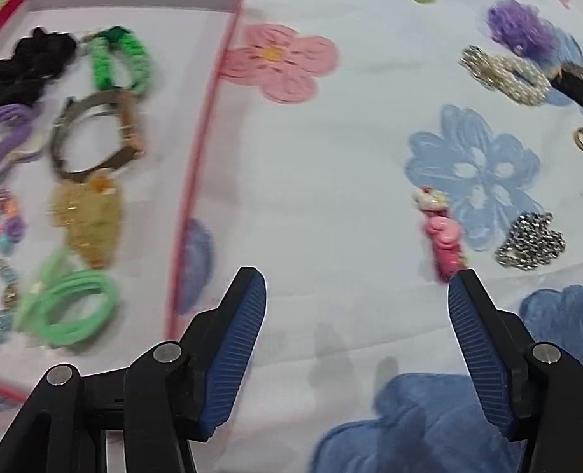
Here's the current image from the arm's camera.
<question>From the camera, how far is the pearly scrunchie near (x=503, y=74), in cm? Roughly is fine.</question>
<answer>27 cm from the camera.</answer>
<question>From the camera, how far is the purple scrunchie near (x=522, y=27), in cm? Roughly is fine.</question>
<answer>29 cm from the camera.</answer>
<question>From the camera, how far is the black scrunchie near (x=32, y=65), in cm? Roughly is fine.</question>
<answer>21 cm from the camera.</answer>
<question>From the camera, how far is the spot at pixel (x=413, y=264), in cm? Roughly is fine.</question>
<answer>20 cm from the camera.</answer>
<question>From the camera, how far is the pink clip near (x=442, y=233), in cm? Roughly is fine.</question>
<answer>20 cm from the camera.</answer>
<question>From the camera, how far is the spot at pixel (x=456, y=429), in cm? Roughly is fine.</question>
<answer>14 cm from the camera.</answer>
